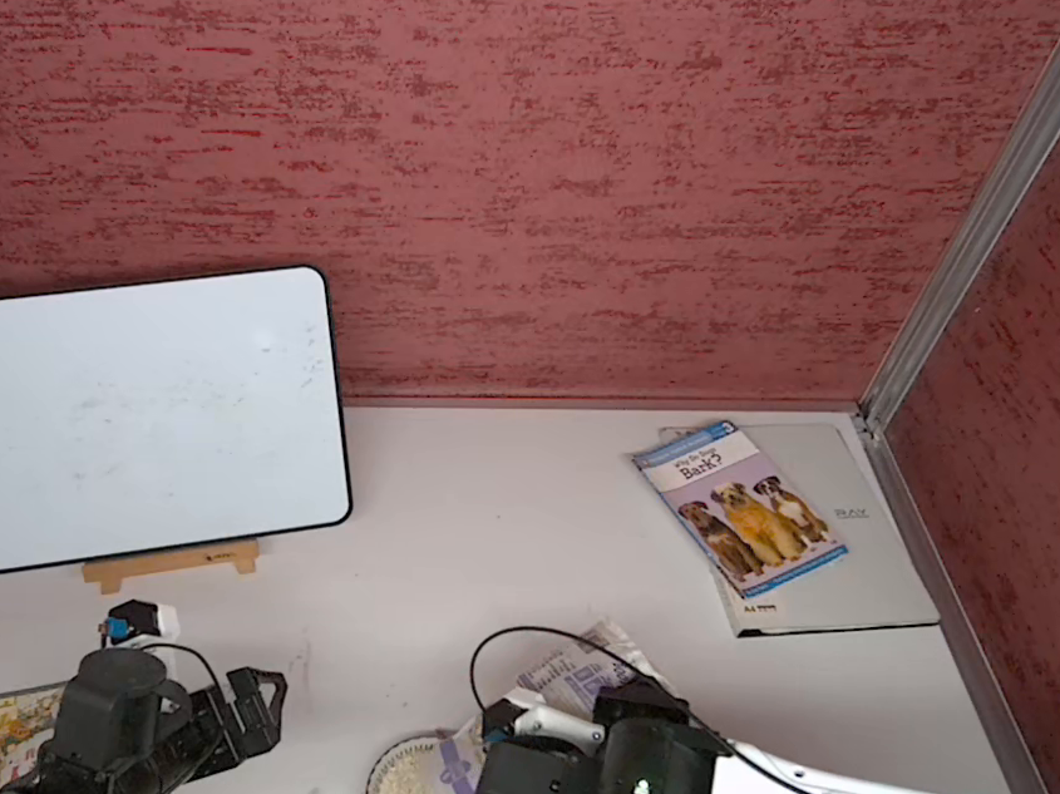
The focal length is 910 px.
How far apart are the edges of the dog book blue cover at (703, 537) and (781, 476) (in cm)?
13.0
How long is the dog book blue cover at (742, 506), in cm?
22.1
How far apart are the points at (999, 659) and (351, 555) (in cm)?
74.6
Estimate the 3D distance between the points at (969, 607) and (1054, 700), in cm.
16.4
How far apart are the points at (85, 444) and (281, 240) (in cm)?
33.3
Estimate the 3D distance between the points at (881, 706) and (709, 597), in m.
0.206
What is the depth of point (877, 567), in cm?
107.6
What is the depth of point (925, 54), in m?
0.907
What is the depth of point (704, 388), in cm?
125.6
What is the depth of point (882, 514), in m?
1.127
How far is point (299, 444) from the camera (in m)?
0.981
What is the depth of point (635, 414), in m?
1.254
